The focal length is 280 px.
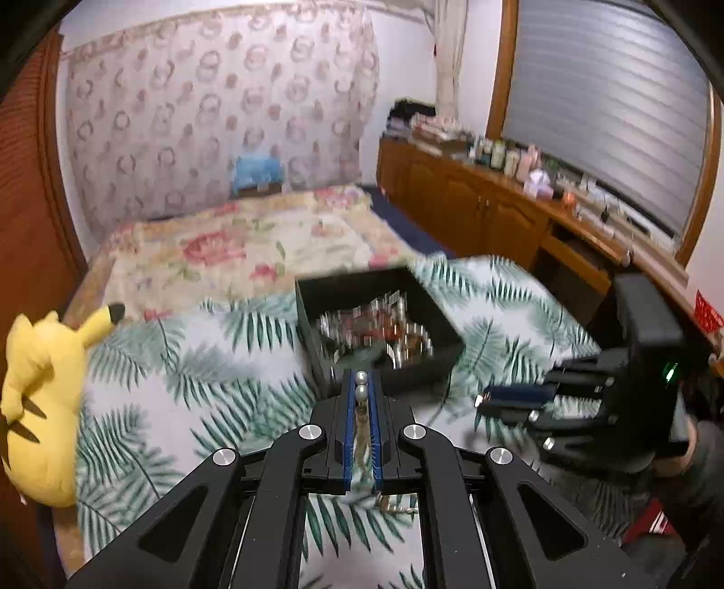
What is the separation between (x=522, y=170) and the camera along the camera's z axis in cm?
124.4

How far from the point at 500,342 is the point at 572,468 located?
0.211m

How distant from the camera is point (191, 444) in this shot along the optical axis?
0.618 ft

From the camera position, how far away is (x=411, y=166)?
176.8cm

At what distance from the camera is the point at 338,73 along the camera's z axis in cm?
145.0

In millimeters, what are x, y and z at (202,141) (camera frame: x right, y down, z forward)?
(-1073, -1124, 1396)

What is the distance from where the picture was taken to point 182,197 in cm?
156.1

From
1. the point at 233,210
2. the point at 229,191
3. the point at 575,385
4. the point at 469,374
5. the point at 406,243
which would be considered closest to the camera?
the point at 575,385

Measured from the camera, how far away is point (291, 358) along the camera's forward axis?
273 millimetres

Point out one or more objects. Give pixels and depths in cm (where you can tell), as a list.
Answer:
- floral cover [235,240]: 98.3 cm
- yellow plush toy [41,390]
- wooden cabinet [489,213]: 130.8 cm
- pearl necklace [361,395]

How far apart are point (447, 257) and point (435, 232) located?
0.828m

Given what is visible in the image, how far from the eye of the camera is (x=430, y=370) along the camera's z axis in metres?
0.238

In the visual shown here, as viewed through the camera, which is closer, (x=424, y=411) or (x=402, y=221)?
(x=424, y=411)

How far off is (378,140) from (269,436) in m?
2.315

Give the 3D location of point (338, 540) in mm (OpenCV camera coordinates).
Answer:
(-18, 171, 152)

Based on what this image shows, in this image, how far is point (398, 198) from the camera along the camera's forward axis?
6.581 feet

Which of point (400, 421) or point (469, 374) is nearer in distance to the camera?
point (400, 421)

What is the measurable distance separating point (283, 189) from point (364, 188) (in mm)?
789
